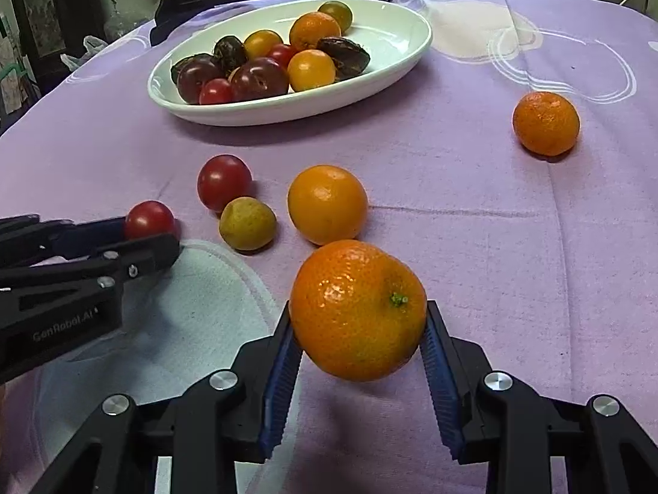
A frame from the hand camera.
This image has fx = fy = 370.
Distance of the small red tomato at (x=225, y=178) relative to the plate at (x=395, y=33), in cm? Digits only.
23.5
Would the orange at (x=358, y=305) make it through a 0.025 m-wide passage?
no
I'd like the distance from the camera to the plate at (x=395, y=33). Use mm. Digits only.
326
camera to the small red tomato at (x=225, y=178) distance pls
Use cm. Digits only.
18.5
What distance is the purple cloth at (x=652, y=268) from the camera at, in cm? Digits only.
14.7
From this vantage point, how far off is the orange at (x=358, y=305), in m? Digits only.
0.094
